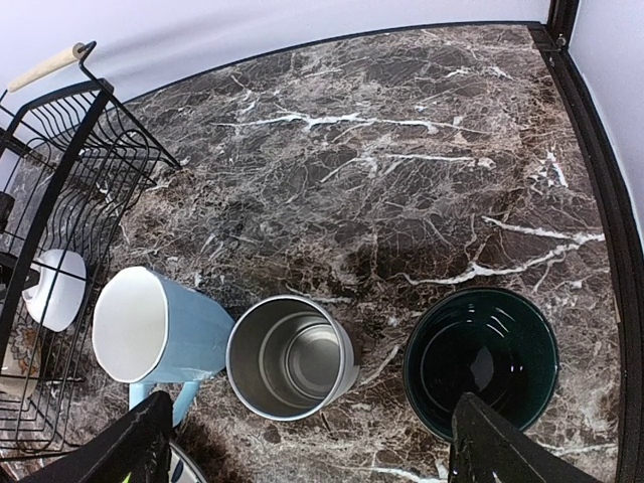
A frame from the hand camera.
Measure the sideways offset of the cup located at (292, 362) from the jaws. Use centimeters. left 1.8
Looking at the gripper, is the light blue mug located at (151, 334) off to its left or its right? left
From the wrist camera, does the dark green mug located at (484, 342) show up left or right of the gripper? right
How far do the fingertips need to slide left or right to match up with the white bowl located at (67, 291) in centimeters? left 30.2
